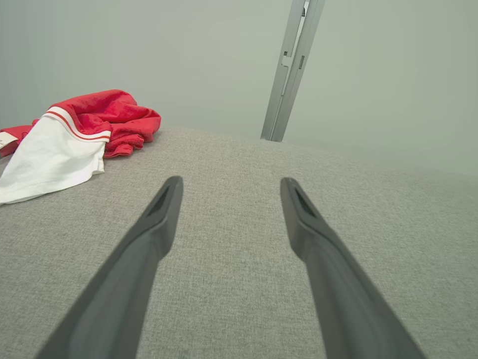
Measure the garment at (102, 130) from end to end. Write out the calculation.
Actual size ≈ 21.8 cm
Edge pixels: (7, 165), (156, 112)
Size in the image = √((156 − 7)² + (165 − 112)²) = 158 px
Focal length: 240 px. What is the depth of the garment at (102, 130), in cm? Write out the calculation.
Distance from the camera = focal length × actual size ÷ size in the image = 240 × 21.8 ÷ 158 = 33.1 cm
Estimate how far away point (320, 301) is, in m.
0.066
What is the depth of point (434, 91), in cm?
68.2
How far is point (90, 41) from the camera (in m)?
0.669
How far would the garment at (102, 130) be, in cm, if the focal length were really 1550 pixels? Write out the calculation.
Distance from the camera = focal length × actual size ÷ size in the image = 1550 × 21.8 ÷ 158 = 213.9 cm
